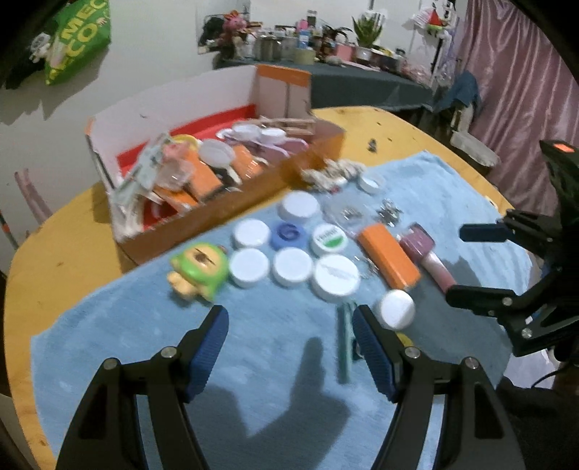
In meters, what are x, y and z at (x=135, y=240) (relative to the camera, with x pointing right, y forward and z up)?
(-0.124, 0.147, 0.008)

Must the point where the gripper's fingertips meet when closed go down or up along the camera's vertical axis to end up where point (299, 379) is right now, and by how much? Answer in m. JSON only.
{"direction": "down", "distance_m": 0.055}

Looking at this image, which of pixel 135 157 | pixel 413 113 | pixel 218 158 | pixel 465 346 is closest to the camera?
pixel 465 346

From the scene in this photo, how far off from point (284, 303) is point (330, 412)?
0.298ft

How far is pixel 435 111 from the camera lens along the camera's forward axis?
4.675 feet

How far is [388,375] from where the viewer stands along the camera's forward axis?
6.7cm

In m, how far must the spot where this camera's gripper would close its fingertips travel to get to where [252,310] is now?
0.045

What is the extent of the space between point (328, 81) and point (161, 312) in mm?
799

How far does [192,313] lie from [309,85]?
0.995 feet

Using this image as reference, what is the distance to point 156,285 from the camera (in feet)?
0.540

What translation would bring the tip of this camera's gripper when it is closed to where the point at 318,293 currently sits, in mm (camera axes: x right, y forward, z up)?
(22, 41, 1)

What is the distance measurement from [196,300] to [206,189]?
0.101m

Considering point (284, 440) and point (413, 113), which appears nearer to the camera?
point (284, 440)

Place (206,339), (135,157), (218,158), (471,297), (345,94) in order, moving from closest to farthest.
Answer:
(206,339), (471,297), (218,158), (135,157), (345,94)

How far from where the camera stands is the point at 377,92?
2.446 ft

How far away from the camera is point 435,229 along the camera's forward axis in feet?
0.745

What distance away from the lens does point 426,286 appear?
18.3 centimetres

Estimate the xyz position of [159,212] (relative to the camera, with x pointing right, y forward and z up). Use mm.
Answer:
(-133, 195, 39)

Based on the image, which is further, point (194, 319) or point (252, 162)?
point (252, 162)

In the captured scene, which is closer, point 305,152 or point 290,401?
point 290,401

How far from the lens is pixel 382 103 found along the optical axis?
0.823m

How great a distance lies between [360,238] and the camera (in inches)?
7.93

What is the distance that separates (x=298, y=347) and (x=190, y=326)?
0.273ft

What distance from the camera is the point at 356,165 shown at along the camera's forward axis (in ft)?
0.790

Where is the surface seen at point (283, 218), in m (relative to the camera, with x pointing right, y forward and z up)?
(-0.006, 0.213, 0.031)

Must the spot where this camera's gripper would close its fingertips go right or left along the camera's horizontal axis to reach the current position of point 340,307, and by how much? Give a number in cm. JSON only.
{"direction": "right", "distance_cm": 4.0}

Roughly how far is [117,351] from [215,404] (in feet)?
0.310
